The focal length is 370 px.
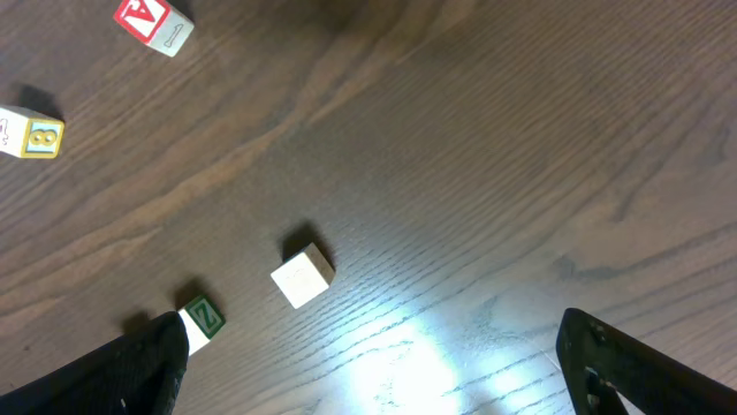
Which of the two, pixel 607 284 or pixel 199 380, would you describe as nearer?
pixel 607 284

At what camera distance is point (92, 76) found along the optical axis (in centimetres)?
28.0

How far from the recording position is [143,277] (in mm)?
295

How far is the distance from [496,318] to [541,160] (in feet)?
0.397

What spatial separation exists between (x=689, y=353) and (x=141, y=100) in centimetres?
45.1

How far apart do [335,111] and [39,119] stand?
0.696ft

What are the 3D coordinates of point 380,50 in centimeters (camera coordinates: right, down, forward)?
(1.1, -11.0, 26.4)

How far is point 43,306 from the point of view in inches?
11.95

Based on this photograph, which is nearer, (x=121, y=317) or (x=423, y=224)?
(x=423, y=224)

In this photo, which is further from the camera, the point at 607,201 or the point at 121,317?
the point at 121,317

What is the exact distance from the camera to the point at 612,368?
0.075 m

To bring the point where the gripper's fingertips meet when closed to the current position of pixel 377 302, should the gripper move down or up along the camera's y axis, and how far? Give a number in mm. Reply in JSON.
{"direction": "down", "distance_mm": 39}

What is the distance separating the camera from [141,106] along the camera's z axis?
0.280 metres

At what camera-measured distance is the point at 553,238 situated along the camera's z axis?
0.271m

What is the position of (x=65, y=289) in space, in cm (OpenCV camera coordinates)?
(-24.4, 6.8, 30.1)

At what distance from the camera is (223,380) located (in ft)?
0.986

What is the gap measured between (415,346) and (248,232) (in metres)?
0.155

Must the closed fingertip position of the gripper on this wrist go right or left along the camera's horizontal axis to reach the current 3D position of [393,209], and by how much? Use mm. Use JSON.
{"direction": "right", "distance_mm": 21}

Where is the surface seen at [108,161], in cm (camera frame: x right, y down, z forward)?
(-19.8, -3.4, 28.6)

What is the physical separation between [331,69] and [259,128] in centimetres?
6.8

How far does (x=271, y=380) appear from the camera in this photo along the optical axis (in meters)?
0.298

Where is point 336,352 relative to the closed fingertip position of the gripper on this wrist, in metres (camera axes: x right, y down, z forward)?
(-0.022, 0.079, 0.197)

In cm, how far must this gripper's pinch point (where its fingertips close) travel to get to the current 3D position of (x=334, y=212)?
18.8

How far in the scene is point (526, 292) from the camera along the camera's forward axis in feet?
0.908

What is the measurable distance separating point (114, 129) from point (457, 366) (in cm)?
32.0
